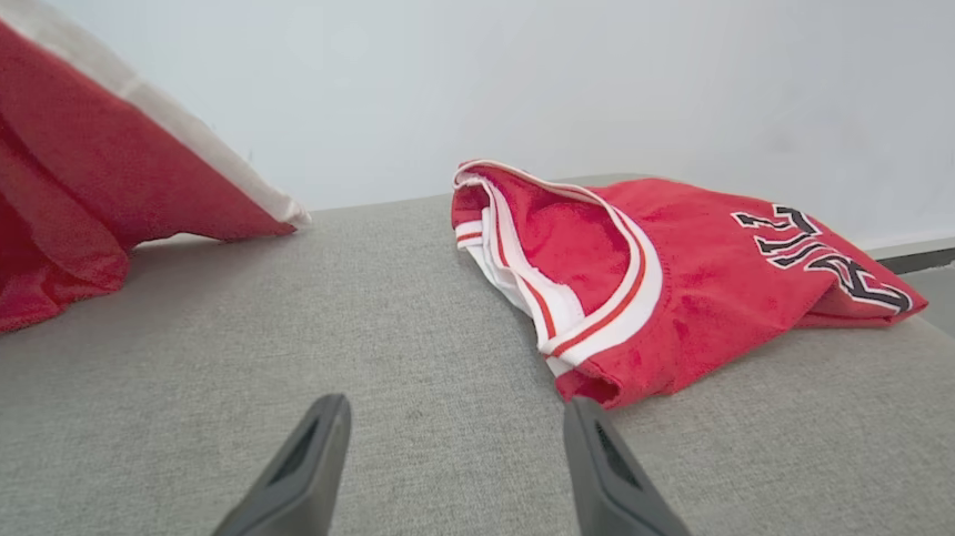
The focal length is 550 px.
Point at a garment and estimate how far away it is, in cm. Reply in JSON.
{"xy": [660, 272], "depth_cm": 25.1}
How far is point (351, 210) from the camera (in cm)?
43.6
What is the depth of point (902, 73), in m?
0.75
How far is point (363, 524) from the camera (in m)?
0.19
